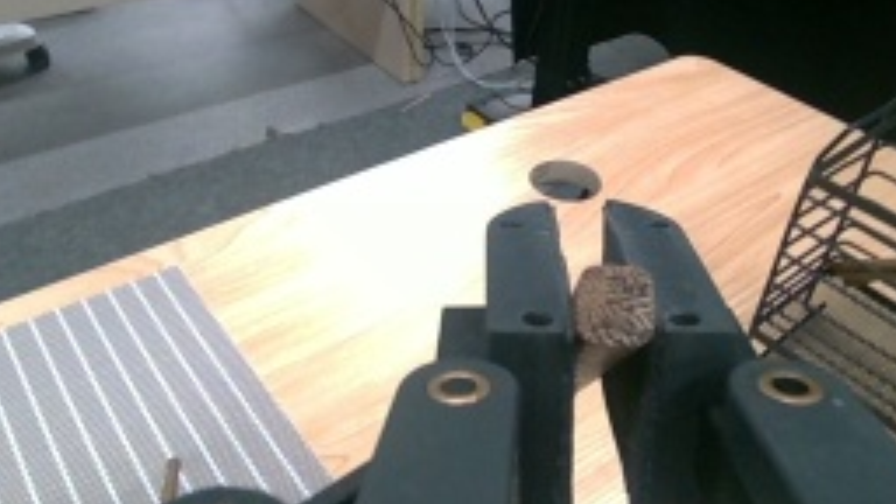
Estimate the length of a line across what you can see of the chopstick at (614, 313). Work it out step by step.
Real span ≈ 1.2 cm
Opposite edges: (612, 263), (616, 361)
Span in pixels = sqrt((616 - 612)^2 + (361 - 263)^2) = 98 px
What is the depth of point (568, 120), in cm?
58.9
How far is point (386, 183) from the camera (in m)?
0.506
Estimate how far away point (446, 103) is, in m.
1.817
